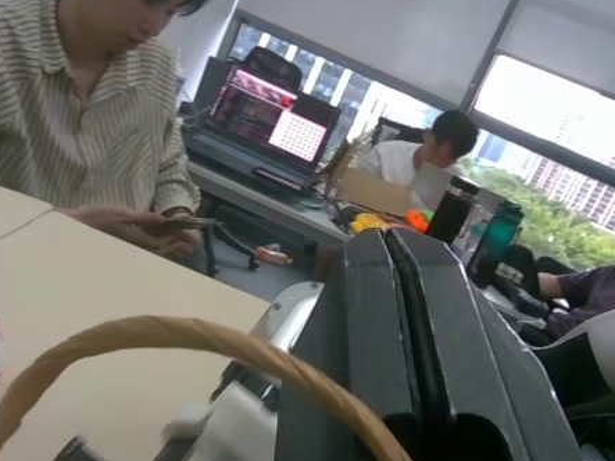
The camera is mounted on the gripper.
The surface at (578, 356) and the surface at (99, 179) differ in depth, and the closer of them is the surface at (578, 356).
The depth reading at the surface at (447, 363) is 0.064 meters.
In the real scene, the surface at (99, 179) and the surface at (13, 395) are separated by 1.076 meters, point to point.
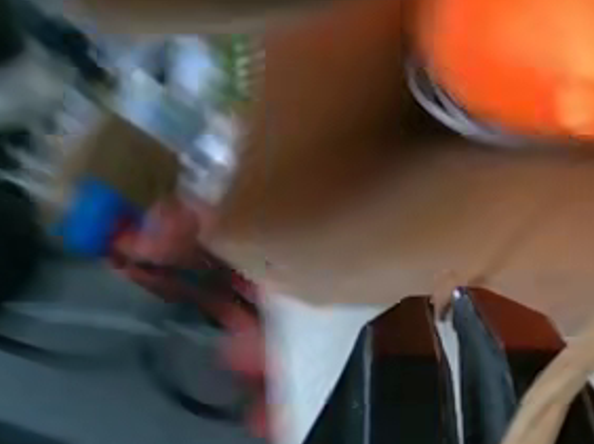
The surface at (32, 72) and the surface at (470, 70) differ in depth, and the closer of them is the surface at (470, 70).
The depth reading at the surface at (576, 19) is 0.145 meters.
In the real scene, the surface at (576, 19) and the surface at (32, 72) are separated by 0.205 meters, point to point.
